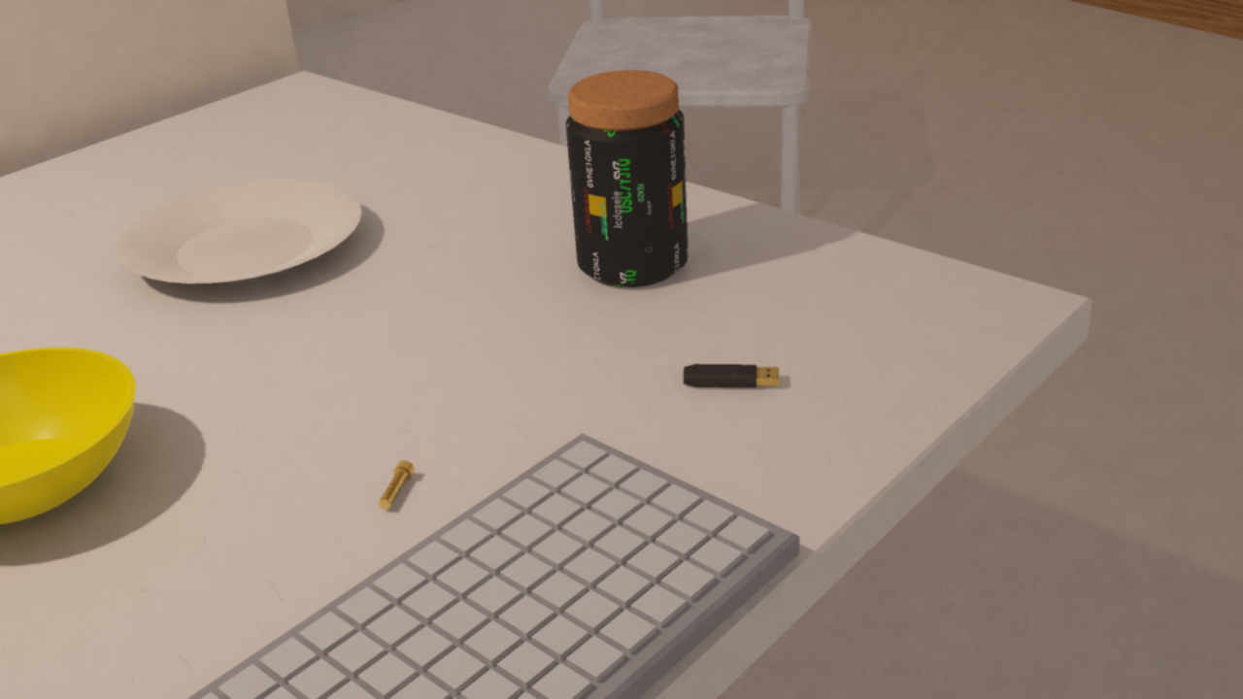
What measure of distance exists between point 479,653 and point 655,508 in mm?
114

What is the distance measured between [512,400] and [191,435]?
169 mm

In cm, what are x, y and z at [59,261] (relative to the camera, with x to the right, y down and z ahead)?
(-37.8, -5.9, 86.6)

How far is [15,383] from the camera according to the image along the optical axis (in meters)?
0.68

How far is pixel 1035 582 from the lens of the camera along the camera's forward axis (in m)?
1.74

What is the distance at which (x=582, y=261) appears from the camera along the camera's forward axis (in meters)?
0.80

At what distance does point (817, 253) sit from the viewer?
2.672 ft

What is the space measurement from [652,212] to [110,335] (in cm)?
33.4

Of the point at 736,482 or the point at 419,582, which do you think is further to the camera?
the point at 736,482

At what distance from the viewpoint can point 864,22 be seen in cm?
386.7

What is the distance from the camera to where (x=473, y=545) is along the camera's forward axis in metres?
0.56

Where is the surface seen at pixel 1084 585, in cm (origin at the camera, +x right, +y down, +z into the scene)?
(62.0, 31.7, 172.5)

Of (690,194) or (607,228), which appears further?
(690,194)

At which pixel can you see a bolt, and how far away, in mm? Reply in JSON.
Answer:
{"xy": [396, 482], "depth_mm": 619}

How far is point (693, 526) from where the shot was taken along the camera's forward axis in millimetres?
566

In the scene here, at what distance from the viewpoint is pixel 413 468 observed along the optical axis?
0.63m

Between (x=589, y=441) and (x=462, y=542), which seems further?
(x=589, y=441)

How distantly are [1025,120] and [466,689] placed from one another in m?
2.93
